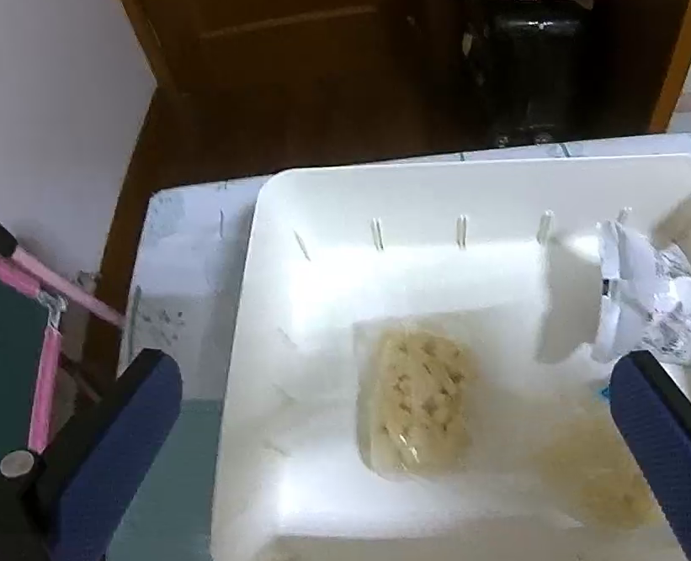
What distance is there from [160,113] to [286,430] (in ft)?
4.561

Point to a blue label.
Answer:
[605, 392]

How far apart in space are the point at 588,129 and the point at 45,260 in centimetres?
126.3

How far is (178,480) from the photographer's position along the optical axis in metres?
0.317

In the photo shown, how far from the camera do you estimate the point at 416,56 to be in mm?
1427

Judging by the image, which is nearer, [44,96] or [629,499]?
[629,499]

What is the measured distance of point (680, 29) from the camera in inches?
25.06

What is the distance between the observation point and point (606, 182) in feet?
0.979

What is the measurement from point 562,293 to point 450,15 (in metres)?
1.178

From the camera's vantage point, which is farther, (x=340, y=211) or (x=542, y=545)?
(x=340, y=211)

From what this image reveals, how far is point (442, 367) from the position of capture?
0.301 meters

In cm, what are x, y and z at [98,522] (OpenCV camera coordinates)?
(-4.3, 4.3, 7.6)

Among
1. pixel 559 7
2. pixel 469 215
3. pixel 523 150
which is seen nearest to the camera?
pixel 469 215

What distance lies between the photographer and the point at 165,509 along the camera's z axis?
1.012 ft

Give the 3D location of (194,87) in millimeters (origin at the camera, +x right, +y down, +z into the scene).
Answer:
(-496, -606, 1535)

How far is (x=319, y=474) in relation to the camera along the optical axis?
1.006ft

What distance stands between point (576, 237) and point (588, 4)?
81.4 centimetres

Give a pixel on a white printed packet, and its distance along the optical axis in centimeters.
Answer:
(645, 303), 26.2 centimeters

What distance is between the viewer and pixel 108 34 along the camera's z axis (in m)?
1.173

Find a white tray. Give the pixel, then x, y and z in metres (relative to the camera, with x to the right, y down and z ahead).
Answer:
(477, 171), at (0.080, -0.065, 0.300)
